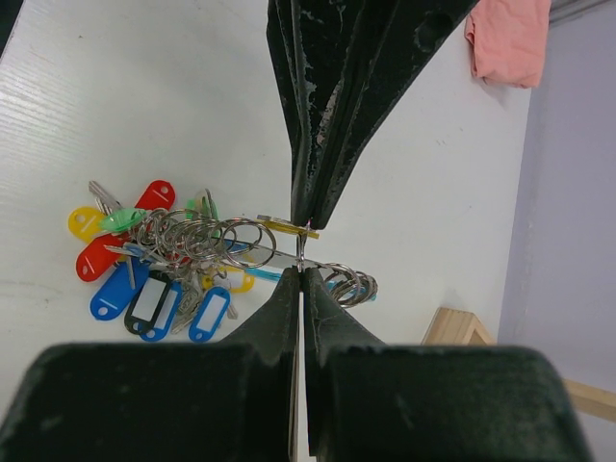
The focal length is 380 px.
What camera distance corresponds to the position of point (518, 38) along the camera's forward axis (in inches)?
21.86

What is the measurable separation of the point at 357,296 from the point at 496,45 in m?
0.556

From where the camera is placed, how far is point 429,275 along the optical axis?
19.67 inches

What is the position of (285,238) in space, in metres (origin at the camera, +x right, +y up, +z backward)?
(-0.021, -0.006, -0.356)

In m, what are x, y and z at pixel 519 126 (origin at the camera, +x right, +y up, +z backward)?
(0.378, 0.189, -0.665)

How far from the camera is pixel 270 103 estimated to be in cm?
34.5

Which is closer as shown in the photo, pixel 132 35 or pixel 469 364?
pixel 469 364

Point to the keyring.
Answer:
(192, 236)

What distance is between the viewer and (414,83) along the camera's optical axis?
0.476m

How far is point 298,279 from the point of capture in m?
0.129

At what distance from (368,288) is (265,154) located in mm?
210

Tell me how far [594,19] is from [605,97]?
16.4 cm

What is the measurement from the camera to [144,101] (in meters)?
0.278

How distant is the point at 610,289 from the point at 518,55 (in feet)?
1.219

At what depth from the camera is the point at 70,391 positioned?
32 mm

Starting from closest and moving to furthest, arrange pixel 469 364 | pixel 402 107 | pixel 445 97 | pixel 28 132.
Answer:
pixel 469 364
pixel 28 132
pixel 402 107
pixel 445 97

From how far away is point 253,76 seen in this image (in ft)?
1.097

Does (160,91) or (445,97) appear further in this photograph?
(445,97)
